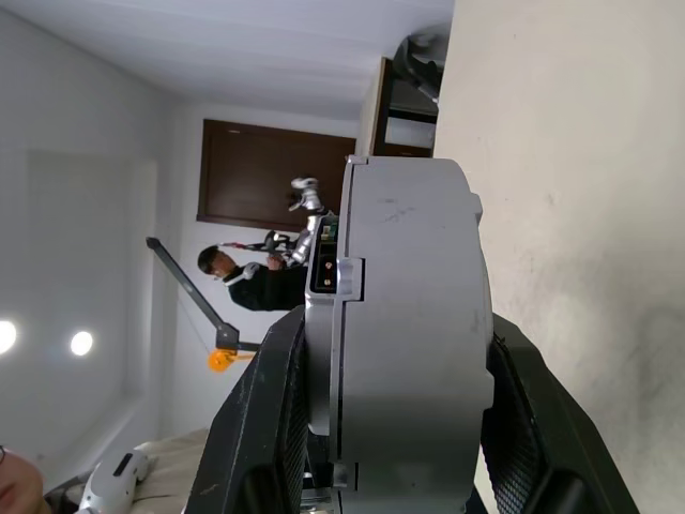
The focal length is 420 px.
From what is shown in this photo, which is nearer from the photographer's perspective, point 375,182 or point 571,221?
point 375,182

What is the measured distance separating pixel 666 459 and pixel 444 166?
155mm

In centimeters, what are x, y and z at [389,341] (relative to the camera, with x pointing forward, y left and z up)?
(7.1, -0.8, -1.4)

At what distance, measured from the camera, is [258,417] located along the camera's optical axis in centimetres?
6.3

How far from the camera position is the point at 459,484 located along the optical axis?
2.79 inches

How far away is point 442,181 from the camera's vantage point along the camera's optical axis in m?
0.092

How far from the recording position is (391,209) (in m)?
0.087

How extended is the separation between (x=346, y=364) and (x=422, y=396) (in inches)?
0.53

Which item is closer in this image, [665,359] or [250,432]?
[250,432]

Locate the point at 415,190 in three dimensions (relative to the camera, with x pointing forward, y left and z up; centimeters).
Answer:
(9.1, -1.7, 1.4)

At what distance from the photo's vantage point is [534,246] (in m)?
0.277

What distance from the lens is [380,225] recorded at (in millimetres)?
84

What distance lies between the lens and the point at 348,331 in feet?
0.235

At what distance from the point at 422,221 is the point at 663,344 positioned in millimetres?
147

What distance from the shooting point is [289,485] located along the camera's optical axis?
62mm

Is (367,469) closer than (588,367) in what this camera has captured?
Yes

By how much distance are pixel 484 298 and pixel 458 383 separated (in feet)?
0.050

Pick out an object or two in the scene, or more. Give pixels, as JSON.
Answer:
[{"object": "person", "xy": [241, 285]}, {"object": "dark brown door", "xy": [269, 177]}]
